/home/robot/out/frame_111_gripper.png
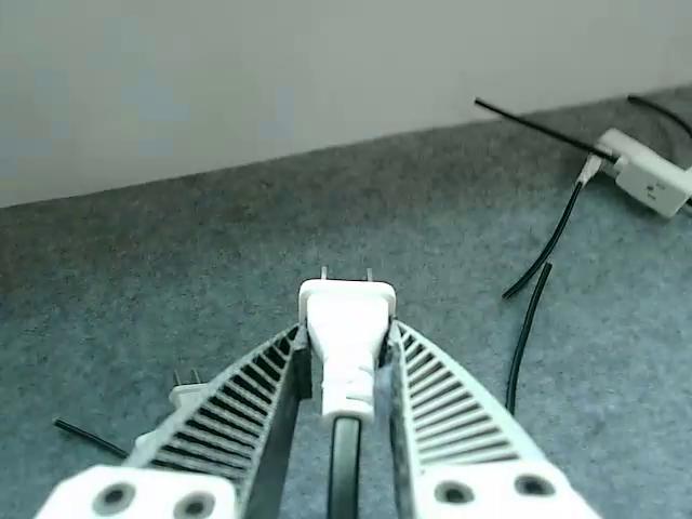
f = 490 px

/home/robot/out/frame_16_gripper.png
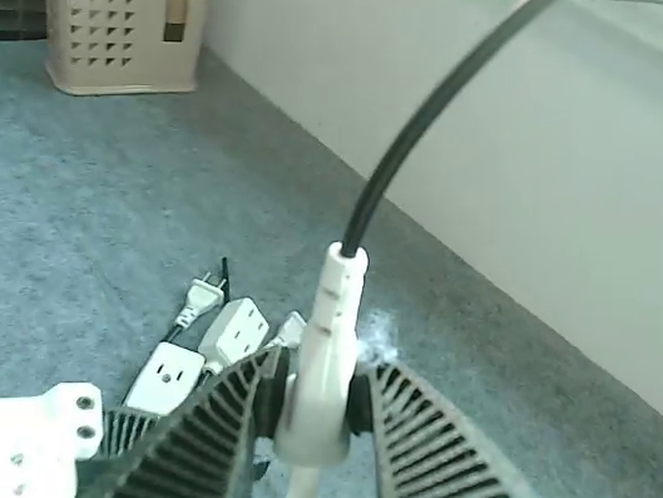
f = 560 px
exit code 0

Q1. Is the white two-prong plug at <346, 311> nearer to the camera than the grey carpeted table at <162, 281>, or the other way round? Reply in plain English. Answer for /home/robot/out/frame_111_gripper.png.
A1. The white two-prong plug is the nearer one.

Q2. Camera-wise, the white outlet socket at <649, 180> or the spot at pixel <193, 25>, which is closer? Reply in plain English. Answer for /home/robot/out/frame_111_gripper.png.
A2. The spot at pixel <193, 25>.

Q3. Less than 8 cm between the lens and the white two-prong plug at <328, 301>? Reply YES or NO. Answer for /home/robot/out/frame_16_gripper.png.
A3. NO

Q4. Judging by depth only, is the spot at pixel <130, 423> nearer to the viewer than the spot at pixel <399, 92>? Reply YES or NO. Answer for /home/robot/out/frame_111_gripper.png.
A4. YES

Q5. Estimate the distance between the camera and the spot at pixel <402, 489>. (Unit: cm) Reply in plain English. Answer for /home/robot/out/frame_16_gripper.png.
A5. Roughly 8.4 cm from the viewpoint.

